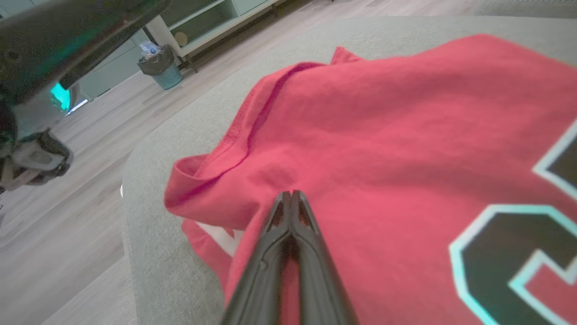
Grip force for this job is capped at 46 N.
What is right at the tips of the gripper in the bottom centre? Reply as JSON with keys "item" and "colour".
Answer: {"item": "cloth", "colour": "red"}
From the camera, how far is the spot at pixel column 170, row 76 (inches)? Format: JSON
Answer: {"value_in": 66.4}
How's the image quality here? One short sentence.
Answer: The image is bright but soft, with a hazy, low-contrast look.
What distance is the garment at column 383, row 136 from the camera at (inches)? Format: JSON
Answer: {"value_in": 3.8}
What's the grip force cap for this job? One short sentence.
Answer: The grip force cap is 46 N.
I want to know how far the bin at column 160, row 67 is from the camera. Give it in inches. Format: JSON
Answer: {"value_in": 62.7}
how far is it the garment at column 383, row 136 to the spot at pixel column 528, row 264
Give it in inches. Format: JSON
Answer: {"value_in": 2.5}
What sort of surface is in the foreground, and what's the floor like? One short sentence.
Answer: It's a grey surface with a rounded edge, above a light wood-look floor.
